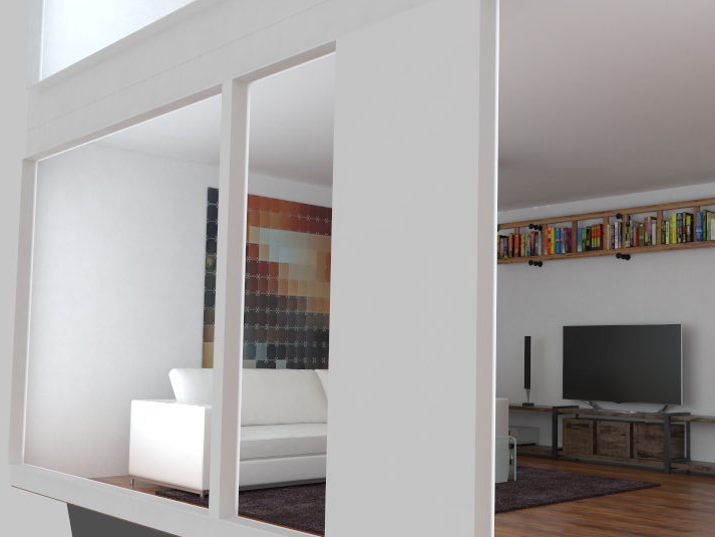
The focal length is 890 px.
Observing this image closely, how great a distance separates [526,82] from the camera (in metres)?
5.07

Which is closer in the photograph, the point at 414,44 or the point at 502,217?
the point at 414,44

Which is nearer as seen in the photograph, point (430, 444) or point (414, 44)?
point (430, 444)

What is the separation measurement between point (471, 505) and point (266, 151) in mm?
4416

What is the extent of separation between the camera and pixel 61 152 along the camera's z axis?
6.01m

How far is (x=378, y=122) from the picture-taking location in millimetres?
3525

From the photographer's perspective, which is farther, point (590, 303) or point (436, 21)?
point (590, 303)

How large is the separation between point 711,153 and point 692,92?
161cm

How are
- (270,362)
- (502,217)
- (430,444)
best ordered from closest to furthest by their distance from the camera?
1. (430,444)
2. (270,362)
3. (502,217)

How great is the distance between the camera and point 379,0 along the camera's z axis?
3733 millimetres

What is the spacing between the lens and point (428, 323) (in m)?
3.23

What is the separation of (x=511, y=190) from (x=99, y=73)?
13.2 ft

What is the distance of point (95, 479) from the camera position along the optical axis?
21.6 feet

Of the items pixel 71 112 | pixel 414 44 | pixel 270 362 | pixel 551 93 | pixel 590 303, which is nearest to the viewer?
pixel 414 44

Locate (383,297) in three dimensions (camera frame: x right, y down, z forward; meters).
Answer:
(0.10, 0.11, 3.42)

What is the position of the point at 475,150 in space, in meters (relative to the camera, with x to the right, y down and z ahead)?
(0.42, -0.42, 3.13)

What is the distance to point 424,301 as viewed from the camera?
10.7ft

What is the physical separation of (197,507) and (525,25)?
9.32 ft

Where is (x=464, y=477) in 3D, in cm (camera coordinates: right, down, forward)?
(37, 72, 304)

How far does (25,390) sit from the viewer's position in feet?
20.2

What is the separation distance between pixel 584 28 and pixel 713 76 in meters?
1.09

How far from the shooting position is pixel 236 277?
14.1ft

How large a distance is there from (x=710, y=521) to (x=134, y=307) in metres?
4.39
